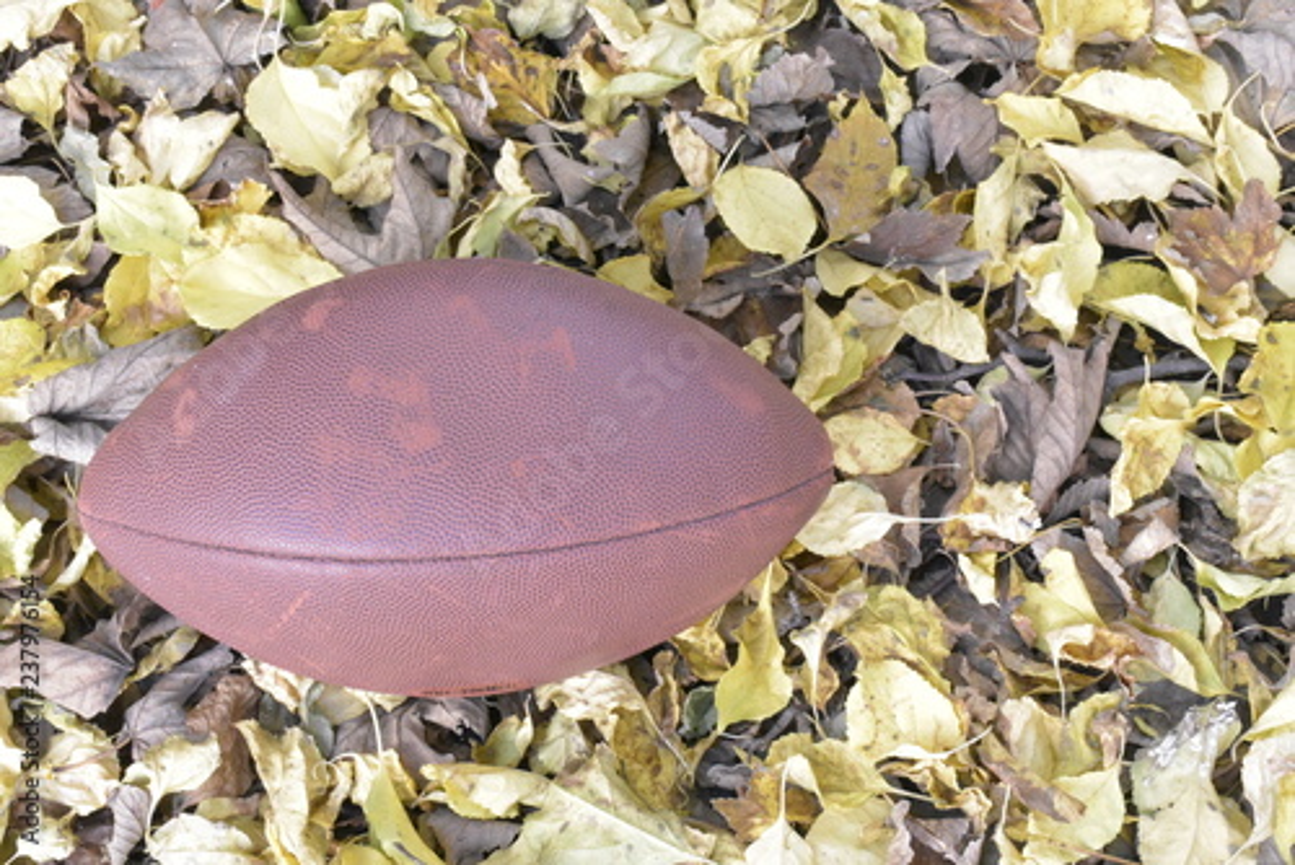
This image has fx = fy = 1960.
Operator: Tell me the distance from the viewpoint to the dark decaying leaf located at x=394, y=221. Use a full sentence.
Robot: The range from the camera to the dark decaying leaf located at x=394, y=221 is 81.7 centimetres.
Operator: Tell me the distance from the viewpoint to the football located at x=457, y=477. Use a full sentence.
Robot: The range from the camera to the football located at x=457, y=477 is 67.2 centimetres.
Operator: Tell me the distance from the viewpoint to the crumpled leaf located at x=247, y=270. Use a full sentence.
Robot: The range from the camera to the crumpled leaf located at x=247, y=270 is 79.9 centimetres.
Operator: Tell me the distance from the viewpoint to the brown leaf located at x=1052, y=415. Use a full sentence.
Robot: The range from the camera to the brown leaf located at x=1052, y=415 is 78.7 centimetres.
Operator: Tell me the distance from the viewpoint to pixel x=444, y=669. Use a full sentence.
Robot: The range from the camera to pixel x=444, y=669 is 70.4 centimetres.
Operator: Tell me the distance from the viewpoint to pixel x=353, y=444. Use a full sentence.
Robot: The range from the camera to pixel x=353, y=444 is 67.7 centimetres.
